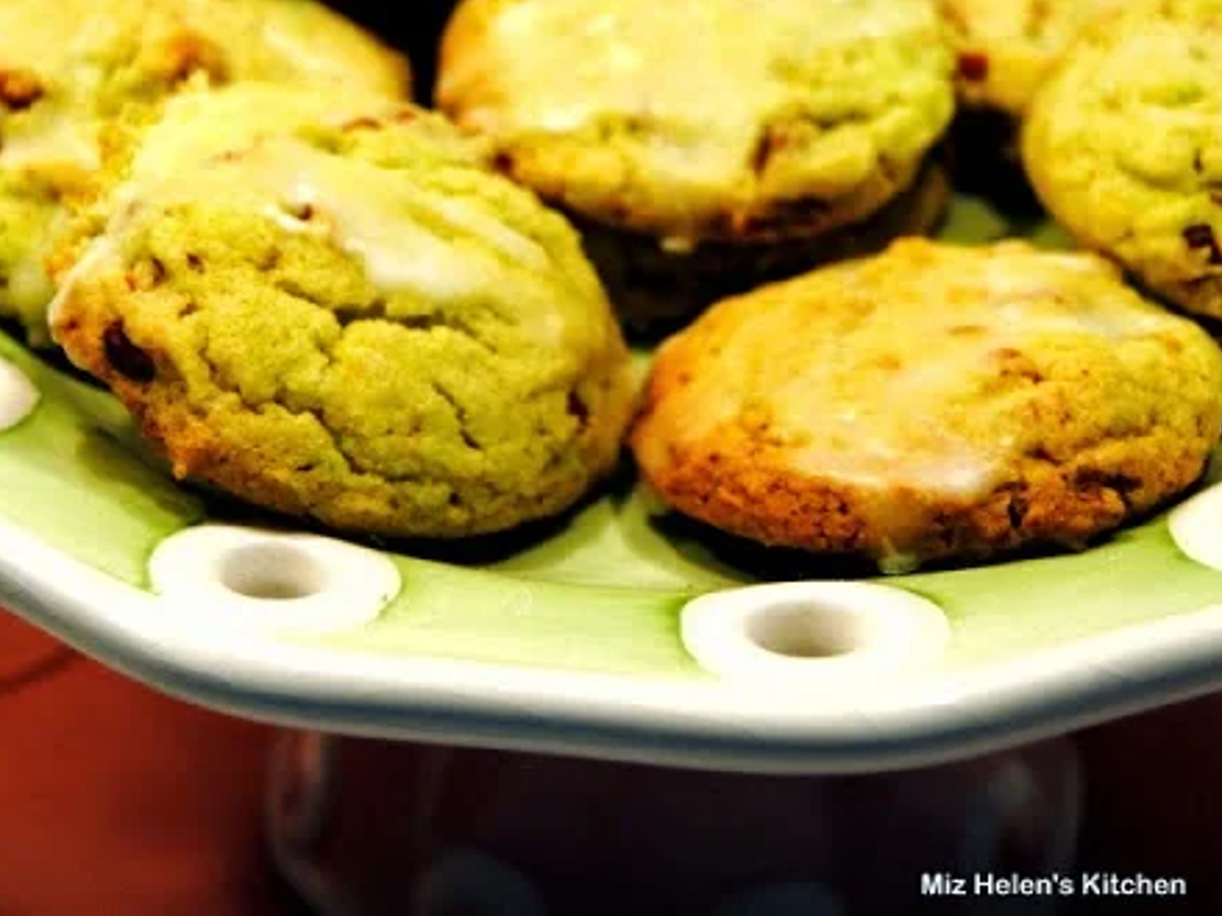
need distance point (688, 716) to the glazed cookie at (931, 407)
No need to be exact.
2 inches
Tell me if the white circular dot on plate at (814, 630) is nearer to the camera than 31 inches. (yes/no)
yes
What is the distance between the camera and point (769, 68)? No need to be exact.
15 inches
